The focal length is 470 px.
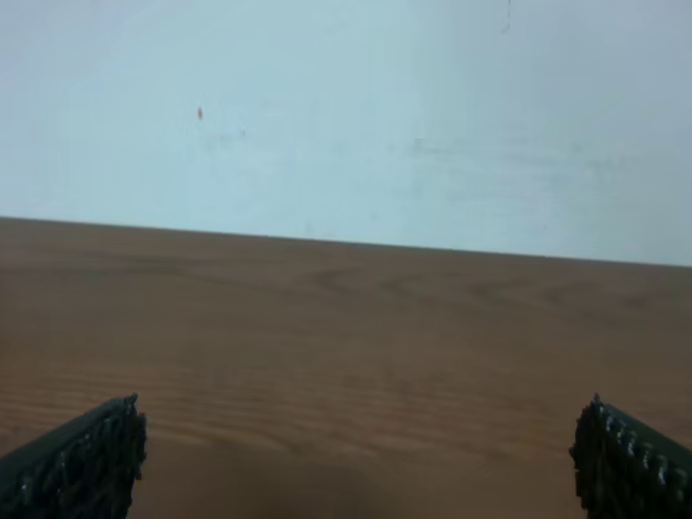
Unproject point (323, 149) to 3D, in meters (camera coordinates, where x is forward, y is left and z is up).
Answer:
(0.613, 0.028, 0.144)

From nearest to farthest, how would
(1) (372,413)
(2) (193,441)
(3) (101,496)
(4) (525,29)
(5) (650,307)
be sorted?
(3) (101,496)
(2) (193,441)
(1) (372,413)
(4) (525,29)
(5) (650,307)

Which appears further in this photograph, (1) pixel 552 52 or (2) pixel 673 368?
(1) pixel 552 52

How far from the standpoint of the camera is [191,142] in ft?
2.028

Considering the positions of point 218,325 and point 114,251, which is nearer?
point 218,325

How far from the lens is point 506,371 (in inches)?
18.20

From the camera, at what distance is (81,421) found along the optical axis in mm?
81

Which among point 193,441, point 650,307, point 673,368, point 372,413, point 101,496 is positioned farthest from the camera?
point 650,307

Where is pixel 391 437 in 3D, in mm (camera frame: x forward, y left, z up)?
(388, -38, -148)

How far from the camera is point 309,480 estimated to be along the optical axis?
1.152 feet

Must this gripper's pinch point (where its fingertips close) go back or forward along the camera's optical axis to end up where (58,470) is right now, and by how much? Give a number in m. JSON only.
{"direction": "back", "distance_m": 0.023}

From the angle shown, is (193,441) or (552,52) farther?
(552,52)

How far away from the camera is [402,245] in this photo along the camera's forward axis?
676 millimetres

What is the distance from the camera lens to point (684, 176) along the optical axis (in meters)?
0.609

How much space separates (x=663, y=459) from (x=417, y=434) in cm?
34.6

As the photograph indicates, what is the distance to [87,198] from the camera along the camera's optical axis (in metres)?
0.665

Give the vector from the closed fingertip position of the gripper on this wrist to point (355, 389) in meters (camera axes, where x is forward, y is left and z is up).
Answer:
(0.337, -0.006, -0.087)

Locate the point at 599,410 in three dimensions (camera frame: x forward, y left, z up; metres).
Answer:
(0.086, -0.048, -0.028)

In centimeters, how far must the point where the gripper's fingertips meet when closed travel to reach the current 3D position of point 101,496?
4.8

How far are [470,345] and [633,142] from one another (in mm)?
355

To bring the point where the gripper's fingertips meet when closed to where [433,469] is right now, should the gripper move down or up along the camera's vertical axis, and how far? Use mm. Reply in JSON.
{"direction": "down", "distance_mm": 131}

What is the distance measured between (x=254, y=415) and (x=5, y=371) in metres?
0.233

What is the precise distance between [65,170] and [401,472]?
585 millimetres

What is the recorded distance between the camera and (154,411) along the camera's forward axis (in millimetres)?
399

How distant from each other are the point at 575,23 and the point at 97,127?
23.74 inches

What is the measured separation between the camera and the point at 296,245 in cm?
65.9

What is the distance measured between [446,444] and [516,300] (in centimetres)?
24.8
